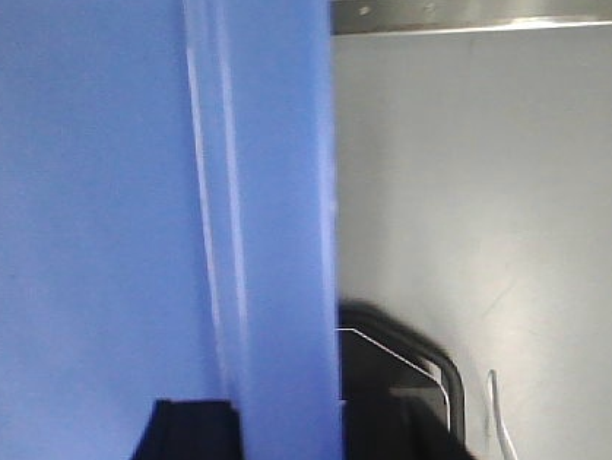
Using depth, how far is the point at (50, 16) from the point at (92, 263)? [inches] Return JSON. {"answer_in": 2.2}
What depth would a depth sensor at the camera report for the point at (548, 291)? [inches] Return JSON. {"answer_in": 38.2}
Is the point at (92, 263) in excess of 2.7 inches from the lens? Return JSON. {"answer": true}
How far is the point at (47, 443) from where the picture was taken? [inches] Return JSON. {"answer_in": 6.9}
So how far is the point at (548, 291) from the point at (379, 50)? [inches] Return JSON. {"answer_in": 17.9}
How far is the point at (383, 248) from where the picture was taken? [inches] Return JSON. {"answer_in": 41.8}
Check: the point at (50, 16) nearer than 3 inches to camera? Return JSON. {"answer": false}
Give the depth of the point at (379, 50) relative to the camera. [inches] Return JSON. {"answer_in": 45.1}
